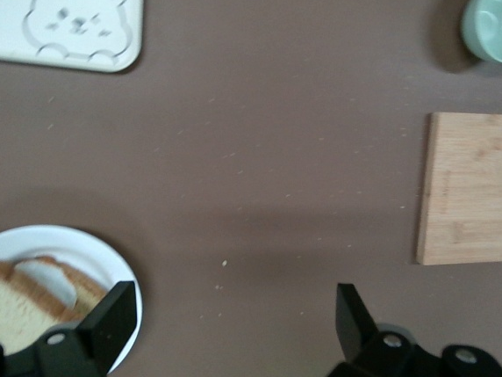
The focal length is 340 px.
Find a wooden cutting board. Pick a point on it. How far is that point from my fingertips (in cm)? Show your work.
Where the fingertips would meet: pixel (239, 291), depth ≈ 16.4 cm
Wooden cutting board: pixel (481, 206), depth ≈ 53.2 cm
Ahead = object depth - fingertip depth = 53.2 - 16.4 = 36.8 cm
Right of the fingertips ≈ 35.8 cm
Down from the fingertips ≈ 0.1 cm
Total distance = sqrt(ahead^2 + right^2 + down^2) = sqrt(36.8^2 + 35.8^2 + 0.1^2) = 51.3 cm
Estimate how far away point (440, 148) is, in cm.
50.3
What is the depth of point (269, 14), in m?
0.44
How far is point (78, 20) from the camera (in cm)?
39.9
